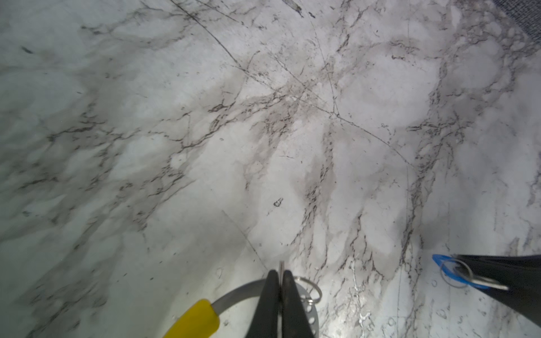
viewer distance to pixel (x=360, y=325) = 147 mm.
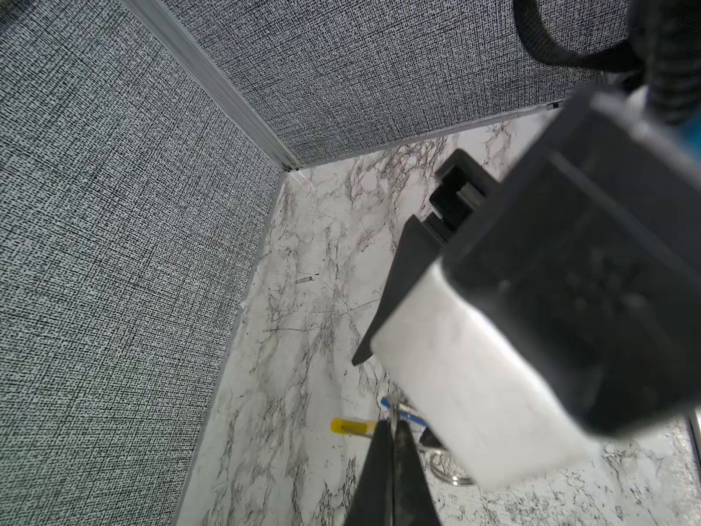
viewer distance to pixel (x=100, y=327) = 514 mm.
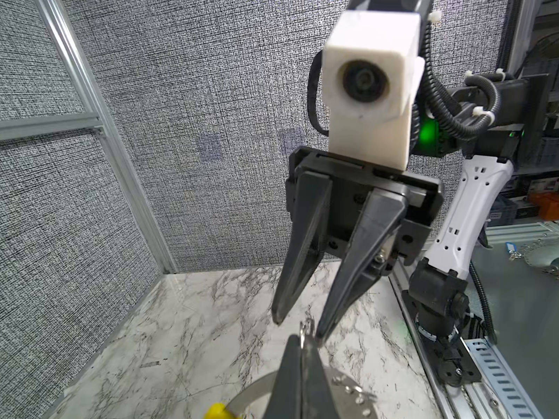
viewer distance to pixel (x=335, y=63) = 99 mm.
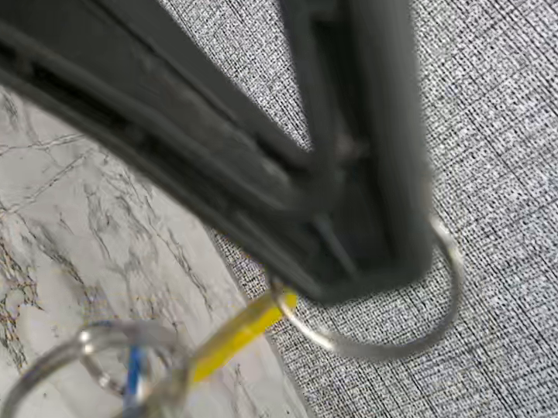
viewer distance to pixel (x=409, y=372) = 653 mm.
